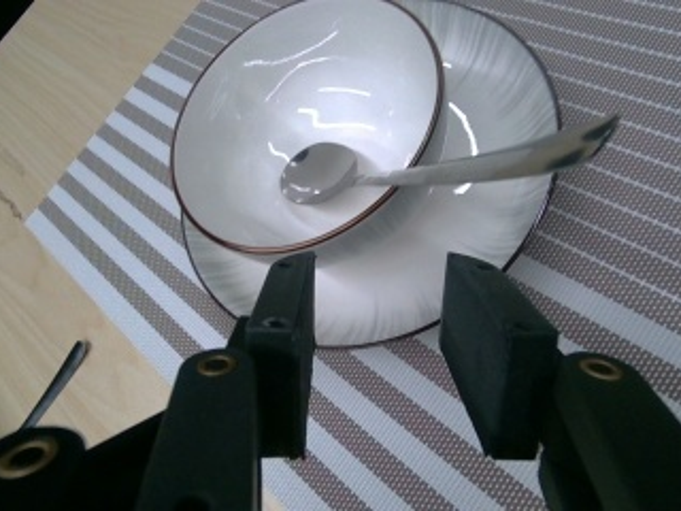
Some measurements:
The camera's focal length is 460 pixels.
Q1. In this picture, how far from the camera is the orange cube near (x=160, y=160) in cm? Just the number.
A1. can't see any orange cube

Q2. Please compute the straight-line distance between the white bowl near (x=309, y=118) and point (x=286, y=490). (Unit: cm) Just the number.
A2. 16.8

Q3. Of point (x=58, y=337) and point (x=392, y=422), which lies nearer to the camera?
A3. point (x=392, y=422)

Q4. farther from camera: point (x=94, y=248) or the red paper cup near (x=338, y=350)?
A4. red paper cup not found

